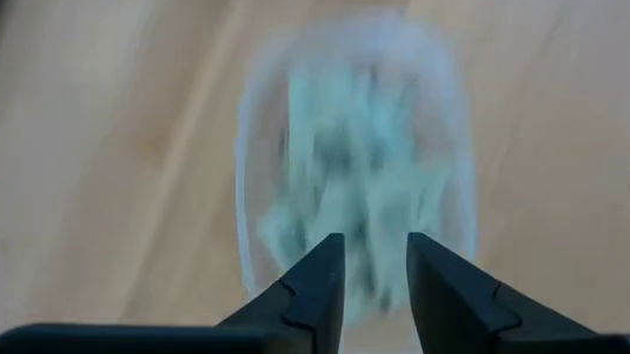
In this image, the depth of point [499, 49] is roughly 7.3in.
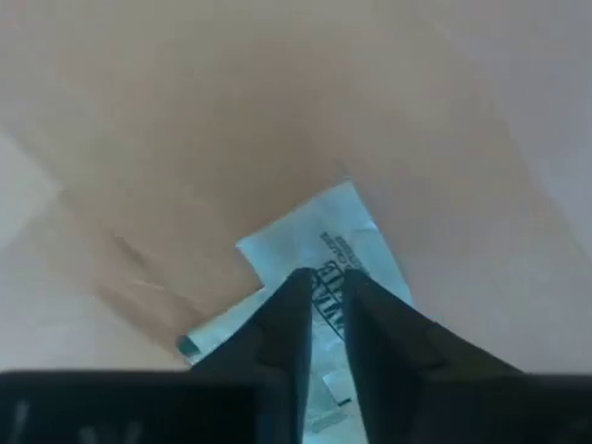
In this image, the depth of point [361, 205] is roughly 4.3in.
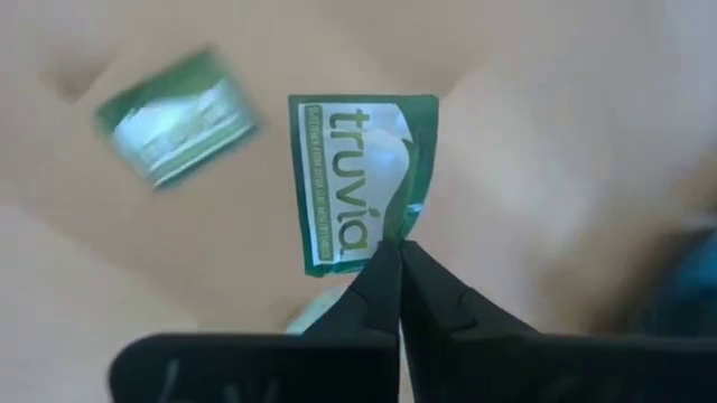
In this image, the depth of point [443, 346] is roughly 2.4in.
